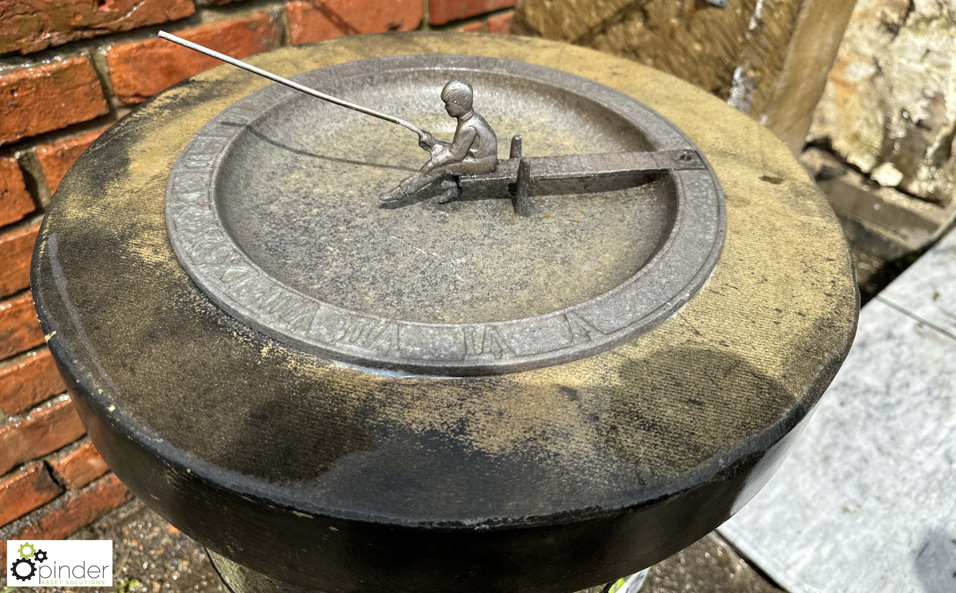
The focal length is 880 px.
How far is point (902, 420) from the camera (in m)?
0.700
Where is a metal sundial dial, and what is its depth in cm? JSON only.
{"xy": [443, 217], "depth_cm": 47.7}
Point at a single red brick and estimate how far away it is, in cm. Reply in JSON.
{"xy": [183, 62], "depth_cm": 59.9}
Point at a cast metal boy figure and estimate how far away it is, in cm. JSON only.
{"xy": [456, 153], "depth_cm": 45.7}
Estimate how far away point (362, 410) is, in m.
0.357
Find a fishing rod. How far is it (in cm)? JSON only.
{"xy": [290, 82], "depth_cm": 45.3}
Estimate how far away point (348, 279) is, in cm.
43.1
